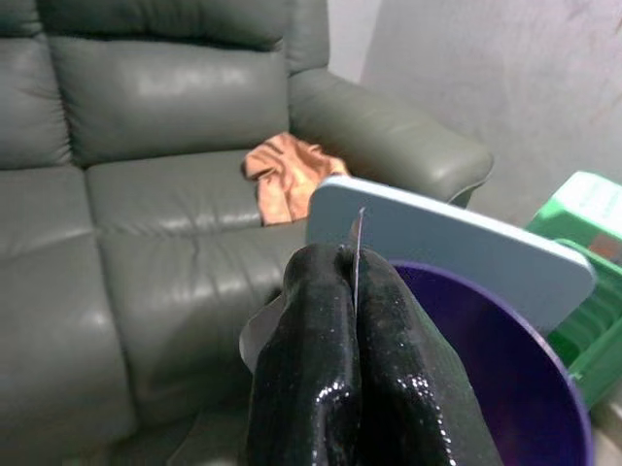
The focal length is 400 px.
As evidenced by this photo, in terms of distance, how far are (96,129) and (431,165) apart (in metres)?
0.722

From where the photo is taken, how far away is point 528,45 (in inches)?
41.09

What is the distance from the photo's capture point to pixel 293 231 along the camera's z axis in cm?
75.1

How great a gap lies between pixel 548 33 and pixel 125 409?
1241 mm

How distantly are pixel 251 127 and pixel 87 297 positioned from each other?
58.9 cm

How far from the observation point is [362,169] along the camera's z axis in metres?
0.904

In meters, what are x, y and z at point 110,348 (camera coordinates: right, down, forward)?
(-0.280, 0.160, 0.528)

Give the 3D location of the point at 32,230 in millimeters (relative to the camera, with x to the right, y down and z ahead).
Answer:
(-462, 1, 632)

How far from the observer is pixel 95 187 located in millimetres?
784

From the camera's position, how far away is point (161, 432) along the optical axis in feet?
2.729

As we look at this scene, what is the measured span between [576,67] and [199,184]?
36.92 inches

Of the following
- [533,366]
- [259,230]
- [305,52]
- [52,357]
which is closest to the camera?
[533,366]

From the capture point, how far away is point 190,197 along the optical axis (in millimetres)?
781

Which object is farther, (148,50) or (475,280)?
(148,50)

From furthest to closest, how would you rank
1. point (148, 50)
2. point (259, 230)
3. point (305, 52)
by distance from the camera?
1. point (305, 52)
2. point (148, 50)
3. point (259, 230)

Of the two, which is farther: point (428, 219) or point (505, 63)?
point (505, 63)

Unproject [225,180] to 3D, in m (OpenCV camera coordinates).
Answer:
(-0.195, -0.109, 0.849)

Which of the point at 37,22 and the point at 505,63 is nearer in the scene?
the point at 37,22

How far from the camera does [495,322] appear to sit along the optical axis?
17.82 inches

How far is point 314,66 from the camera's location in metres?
1.125

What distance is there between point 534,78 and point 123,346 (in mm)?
1139

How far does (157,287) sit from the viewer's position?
0.574 m

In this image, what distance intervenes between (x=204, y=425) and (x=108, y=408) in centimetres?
33.9
